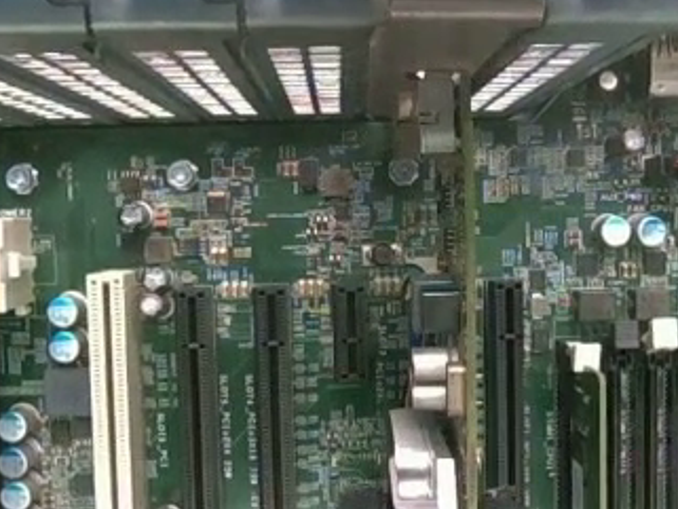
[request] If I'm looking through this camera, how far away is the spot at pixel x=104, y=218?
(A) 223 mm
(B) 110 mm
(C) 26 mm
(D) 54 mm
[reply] A
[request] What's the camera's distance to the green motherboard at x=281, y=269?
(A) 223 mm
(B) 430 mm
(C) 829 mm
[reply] A
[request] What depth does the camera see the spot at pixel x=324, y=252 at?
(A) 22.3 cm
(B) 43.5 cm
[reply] A
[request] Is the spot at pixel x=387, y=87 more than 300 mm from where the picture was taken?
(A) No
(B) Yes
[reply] A
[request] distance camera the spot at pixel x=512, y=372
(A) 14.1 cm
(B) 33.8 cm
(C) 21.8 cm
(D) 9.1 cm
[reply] C
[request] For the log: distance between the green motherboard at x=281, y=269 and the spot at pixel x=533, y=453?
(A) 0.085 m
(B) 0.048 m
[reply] A
